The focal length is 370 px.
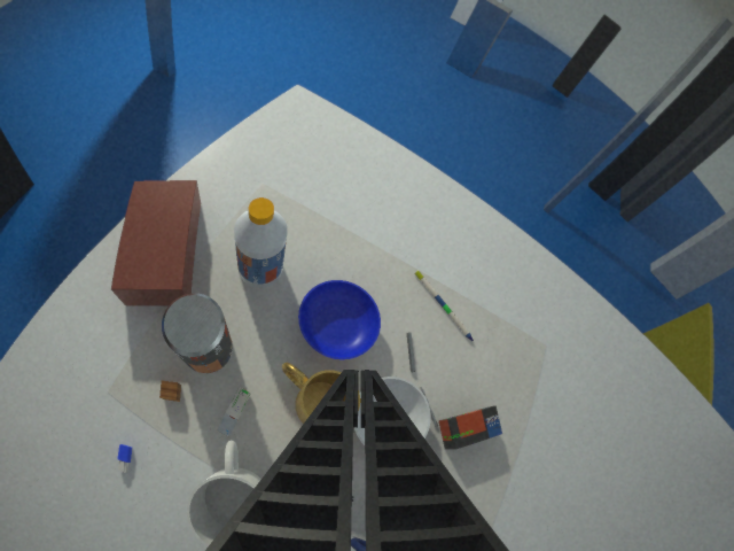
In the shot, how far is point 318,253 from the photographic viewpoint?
0.569 m

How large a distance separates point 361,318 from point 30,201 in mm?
1547

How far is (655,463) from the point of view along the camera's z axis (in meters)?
0.565

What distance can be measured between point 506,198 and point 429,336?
140.2cm

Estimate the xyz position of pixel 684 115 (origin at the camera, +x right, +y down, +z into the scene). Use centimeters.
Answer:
(172.5, -87.0, 132.5)

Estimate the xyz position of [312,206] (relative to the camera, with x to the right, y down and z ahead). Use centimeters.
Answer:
(-9.2, -11.7, 60.5)

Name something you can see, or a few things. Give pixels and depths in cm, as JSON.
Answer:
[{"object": "cube", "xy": [170, 390], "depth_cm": 40.3}, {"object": "mug", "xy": [312, 389], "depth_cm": 47.4}, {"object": "can", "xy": [197, 332], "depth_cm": 36.4}, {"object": "bottle", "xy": [260, 243], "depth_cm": 42.1}, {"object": "box", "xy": [470, 428], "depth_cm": 47.3}, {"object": "bowl", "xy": [340, 319], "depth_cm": 52.8}]

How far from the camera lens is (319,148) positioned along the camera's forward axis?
66.6cm

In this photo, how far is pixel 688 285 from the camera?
174.6 cm

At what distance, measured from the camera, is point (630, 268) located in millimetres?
1826

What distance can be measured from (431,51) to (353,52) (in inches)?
25.21

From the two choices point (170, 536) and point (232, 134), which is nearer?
point (170, 536)

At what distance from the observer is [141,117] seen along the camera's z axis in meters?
1.371

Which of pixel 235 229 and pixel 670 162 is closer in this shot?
pixel 235 229

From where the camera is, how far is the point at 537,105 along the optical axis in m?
2.321

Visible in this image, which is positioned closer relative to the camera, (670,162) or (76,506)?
(76,506)

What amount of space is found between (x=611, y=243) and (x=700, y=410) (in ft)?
4.671

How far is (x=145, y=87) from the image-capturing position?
145.4 cm
